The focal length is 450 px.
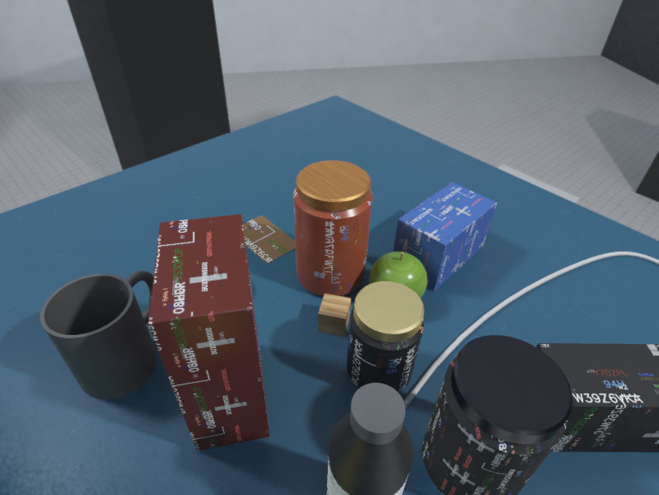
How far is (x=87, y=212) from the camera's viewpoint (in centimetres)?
62.8

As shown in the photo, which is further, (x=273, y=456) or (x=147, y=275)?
(x=147, y=275)

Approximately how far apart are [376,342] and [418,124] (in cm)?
260.7

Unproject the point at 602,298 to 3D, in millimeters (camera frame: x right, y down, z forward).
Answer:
(322, 60, 525)

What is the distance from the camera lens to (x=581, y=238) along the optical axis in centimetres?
60.8

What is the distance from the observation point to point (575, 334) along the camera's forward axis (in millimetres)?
484

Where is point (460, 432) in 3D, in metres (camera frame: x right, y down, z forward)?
(0.087, 0.124, 0.298)

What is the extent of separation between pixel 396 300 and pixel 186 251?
17.8cm

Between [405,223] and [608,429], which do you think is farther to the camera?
[405,223]

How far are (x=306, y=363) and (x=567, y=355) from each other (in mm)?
237

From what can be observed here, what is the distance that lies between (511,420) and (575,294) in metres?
0.314

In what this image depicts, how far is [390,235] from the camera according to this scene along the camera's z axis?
1.982 feet

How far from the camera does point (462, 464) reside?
0.313m

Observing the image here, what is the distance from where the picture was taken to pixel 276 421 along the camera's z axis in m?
0.402

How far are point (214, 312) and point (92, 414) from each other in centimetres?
22.1

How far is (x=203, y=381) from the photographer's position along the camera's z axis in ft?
1.042

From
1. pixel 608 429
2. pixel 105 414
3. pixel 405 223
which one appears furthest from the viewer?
pixel 405 223

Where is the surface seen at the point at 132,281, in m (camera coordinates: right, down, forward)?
(-0.186, 0.032, 0.420)

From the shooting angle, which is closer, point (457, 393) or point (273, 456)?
point (457, 393)

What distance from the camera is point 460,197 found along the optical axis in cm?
54.8

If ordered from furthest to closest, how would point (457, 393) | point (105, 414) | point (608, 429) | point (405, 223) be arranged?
point (405, 223), point (105, 414), point (608, 429), point (457, 393)

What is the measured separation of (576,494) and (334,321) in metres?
0.252

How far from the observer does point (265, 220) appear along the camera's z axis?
0.621 meters
